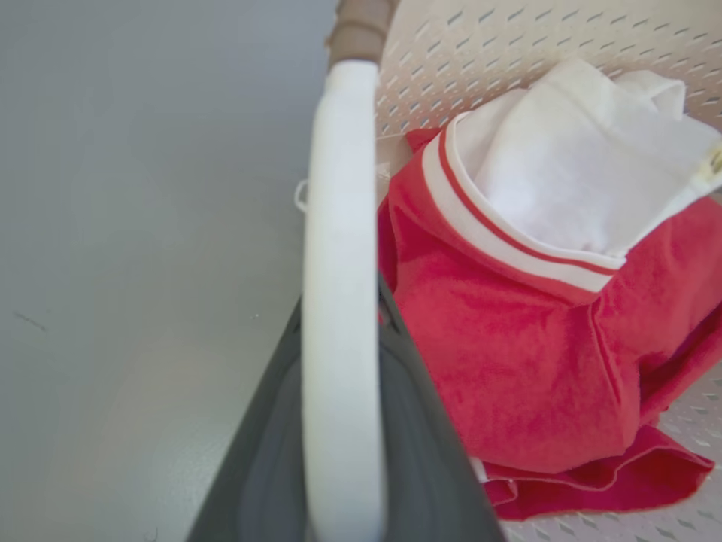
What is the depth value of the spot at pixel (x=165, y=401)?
approx. 197 millimetres

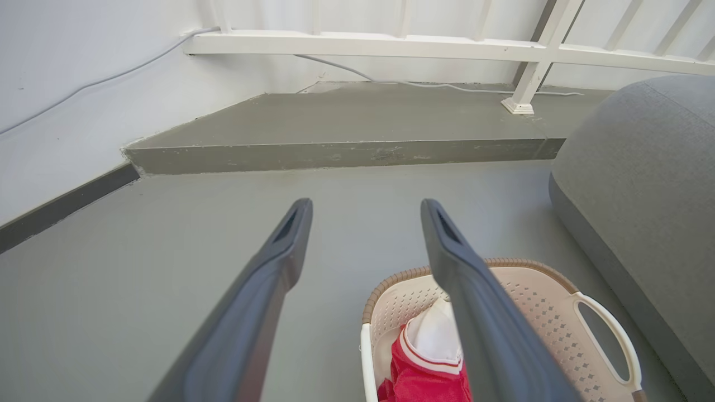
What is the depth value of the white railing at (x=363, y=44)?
approx. 612 millimetres

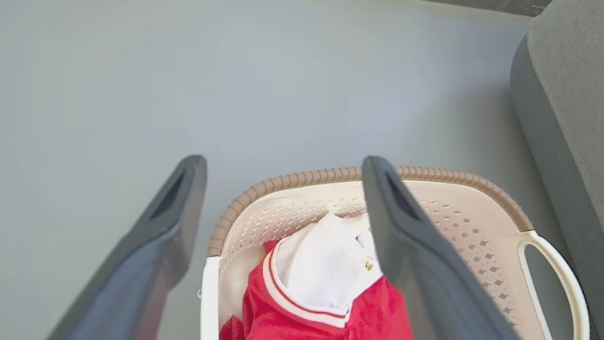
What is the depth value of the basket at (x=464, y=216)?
approx. 387 millimetres

